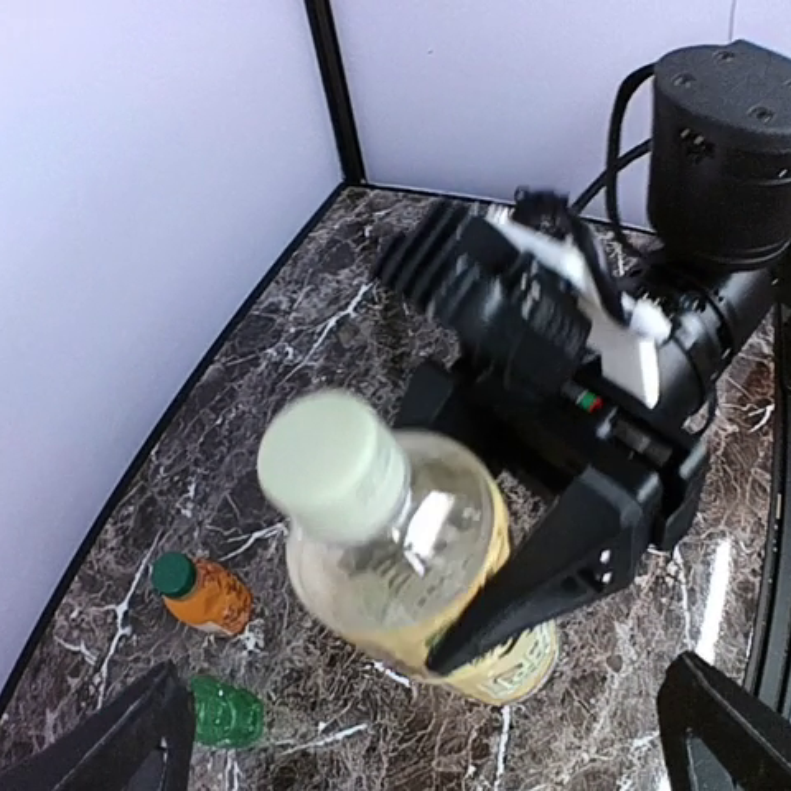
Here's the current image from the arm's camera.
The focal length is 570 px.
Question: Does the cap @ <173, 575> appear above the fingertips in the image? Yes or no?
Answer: Yes.

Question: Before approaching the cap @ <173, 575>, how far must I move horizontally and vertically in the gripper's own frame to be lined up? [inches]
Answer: 8.1 inches left, 8.8 inches down.

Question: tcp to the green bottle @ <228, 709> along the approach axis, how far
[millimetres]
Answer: About 193 millimetres.

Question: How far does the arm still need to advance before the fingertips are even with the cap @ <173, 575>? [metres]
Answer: About 0.269 metres.

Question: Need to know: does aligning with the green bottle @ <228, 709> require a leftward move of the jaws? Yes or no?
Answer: Yes.

